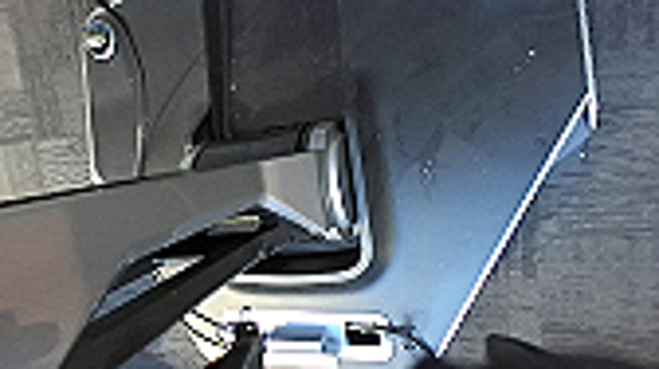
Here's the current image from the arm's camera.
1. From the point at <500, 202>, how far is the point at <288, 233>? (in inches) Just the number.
9.0
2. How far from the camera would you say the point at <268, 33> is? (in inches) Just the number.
18.6
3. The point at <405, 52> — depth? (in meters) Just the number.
0.381
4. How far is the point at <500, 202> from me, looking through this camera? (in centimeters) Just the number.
35.8
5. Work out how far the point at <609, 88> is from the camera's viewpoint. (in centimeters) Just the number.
54.2
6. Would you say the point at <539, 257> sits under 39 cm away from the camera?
Nope
